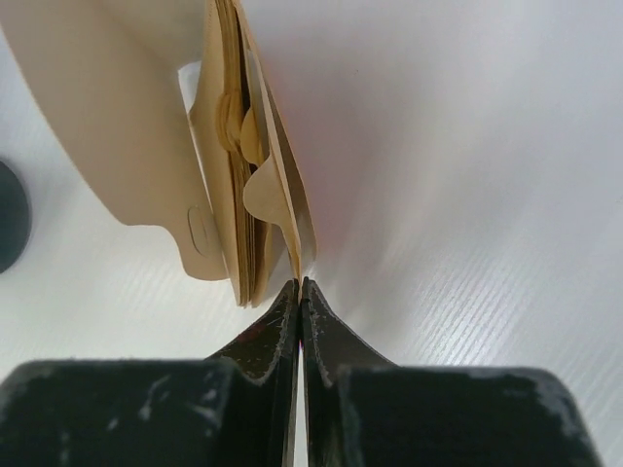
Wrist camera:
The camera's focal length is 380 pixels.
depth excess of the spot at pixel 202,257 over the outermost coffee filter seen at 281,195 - 5.5 centimeters
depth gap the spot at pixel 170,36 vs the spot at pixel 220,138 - 6.2 centimeters
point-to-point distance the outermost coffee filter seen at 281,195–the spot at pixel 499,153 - 12.2 centimeters
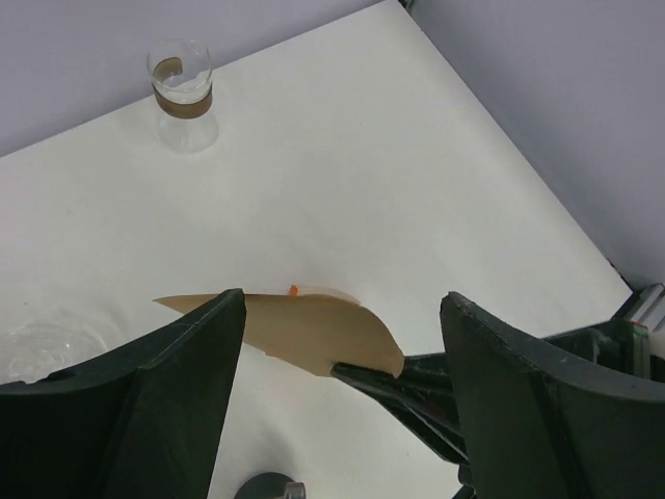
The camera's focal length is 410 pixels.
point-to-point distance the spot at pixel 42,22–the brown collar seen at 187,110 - 16.1 centimeters
